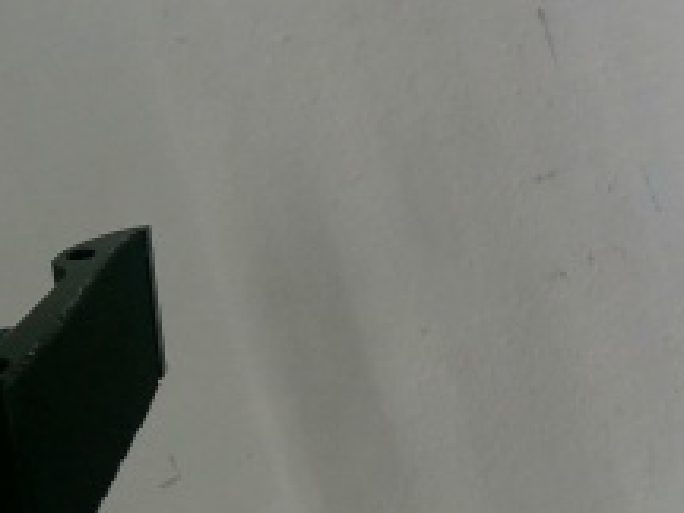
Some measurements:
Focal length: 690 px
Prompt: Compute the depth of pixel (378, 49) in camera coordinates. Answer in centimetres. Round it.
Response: It's about 18 centimetres away.

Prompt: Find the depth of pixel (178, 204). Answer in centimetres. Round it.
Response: Around 18 centimetres.

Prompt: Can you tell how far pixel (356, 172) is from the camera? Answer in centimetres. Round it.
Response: 18 centimetres, roughly.

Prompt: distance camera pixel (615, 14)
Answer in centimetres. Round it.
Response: Approximately 19 centimetres.

